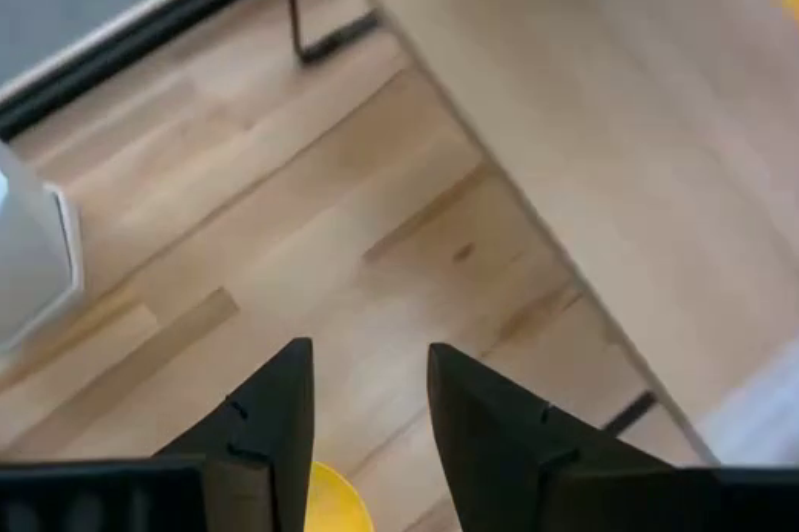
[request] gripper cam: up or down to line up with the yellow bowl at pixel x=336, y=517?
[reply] Down.
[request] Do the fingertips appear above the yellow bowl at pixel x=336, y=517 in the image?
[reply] Yes.
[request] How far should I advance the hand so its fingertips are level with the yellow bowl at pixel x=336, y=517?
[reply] 0.153 m.
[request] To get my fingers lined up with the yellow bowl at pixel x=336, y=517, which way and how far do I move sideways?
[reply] Left by 0.008 m.
